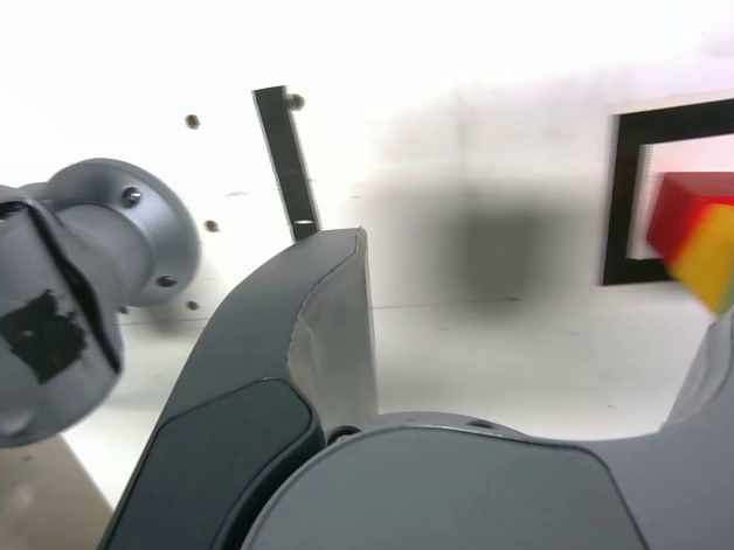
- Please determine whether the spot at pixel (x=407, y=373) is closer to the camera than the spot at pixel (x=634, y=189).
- no
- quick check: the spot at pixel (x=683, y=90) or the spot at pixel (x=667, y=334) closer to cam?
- the spot at pixel (x=683, y=90)
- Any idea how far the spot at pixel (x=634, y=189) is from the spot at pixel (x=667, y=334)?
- 11.1 cm
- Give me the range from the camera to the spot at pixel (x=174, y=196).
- 28.8 cm
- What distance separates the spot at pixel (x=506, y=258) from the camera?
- 28.8 cm
